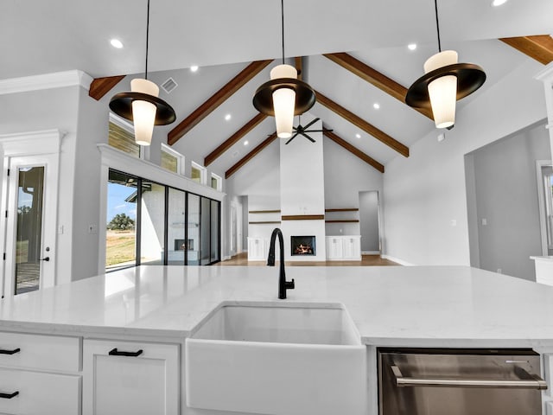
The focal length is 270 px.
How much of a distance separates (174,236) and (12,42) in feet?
12.3

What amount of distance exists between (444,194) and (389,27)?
350 cm

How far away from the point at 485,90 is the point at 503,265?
2.67 metres

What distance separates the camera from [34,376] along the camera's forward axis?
2.87 ft

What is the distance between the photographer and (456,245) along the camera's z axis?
454 cm

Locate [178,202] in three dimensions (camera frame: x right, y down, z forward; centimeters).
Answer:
(-212, -10, 593)

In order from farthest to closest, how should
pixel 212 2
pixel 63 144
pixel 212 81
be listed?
pixel 212 81 > pixel 63 144 > pixel 212 2

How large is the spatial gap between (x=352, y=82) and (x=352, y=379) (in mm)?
5766

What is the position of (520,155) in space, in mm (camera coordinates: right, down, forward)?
(3932, -842, 4418)

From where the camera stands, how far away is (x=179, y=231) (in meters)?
5.85

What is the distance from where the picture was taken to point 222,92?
17.3 ft

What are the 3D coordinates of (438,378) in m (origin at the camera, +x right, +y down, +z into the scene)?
(0.42, 0.44, 0.71)

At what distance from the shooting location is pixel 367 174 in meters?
9.03

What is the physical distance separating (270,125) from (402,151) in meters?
3.74

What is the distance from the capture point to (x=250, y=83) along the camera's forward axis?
5.83 metres

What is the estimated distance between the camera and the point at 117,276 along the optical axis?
1.71 metres

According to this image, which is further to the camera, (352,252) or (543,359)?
(352,252)

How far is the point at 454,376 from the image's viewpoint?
712mm

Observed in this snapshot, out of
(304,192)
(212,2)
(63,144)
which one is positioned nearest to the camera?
(212,2)

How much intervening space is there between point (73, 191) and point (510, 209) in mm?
6125

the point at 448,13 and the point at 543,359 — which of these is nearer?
the point at 543,359

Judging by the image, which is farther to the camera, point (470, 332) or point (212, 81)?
point (212, 81)

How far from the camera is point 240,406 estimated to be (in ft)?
2.47
